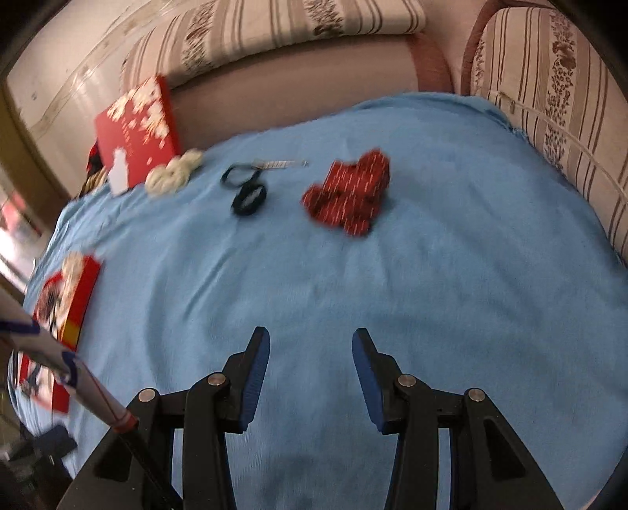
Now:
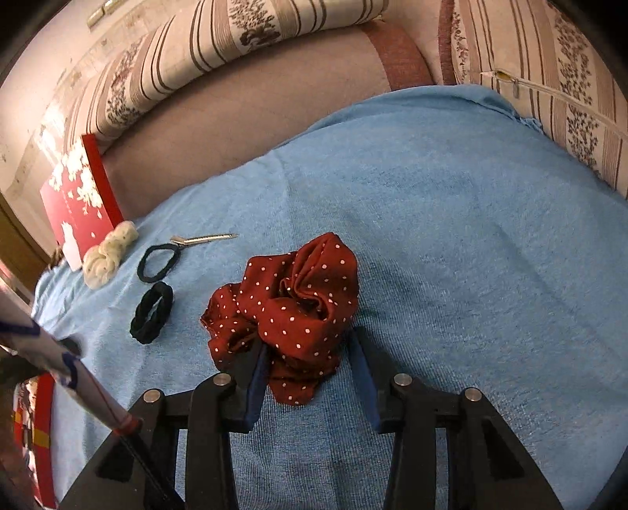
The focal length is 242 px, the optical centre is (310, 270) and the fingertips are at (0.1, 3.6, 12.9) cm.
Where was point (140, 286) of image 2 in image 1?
[223, 191]
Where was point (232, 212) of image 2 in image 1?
[302, 151]
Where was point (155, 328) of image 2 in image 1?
[255, 206]
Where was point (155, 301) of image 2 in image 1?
[252, 191]
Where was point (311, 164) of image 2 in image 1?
[360, 131]
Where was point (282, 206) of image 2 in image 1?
[343, 152]
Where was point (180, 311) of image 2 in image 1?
[272, 200]
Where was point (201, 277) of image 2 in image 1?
[285, 185]
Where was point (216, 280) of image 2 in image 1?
[300, 186]
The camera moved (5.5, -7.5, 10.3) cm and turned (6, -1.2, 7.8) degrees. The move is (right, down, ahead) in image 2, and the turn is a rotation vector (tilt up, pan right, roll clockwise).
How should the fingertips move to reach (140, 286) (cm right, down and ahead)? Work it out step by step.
Match in image 1: (223, 191)
Lens distortion: too large to triangulate
Depth by eye ≈ 20.7 cm
Right of the camera ≈ -17.8 cm
Down from the camera ≈ 1.8 cm
Offset = (right, down, depth) − fingertips = (-17.8, 1.8, 20.7) − (0.1, 3.6, 12.9) = (-17.9, -1.8, 7.8) cm
Is that point where the fingertips would close? no
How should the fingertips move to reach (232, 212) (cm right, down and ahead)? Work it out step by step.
Match in image 1: (302, 151)
Lens distortion: small
Without the rotation = (302, 151) rotated by (-6, 1.2, -7.8) degrees = (294, 183)
Disparity in x = 294 − 232 = 62 px
Pixels from centre = 294 − 310 = -16 px
Depth = (focal length × move right − pixels from centre × move ahead) ÷ disparity = (242 × 5.5 − (-16) × 10.3) ÷ 62 = (1331 − (-164.8)) ÷ 62 = 1495.8 ÷ 62 = 24.1 cm
Right of the camera ≈ -8.3 cm
Down from the camera ≈ -6.1 cm
Offset = (right, down, depth) − fingertips = (-8.3, -6.1, 24.1) − (0.1, 3.6, 12.9) = (-8.4, -9.7, 11.2) cm
Is that point where the fingertips would close? no
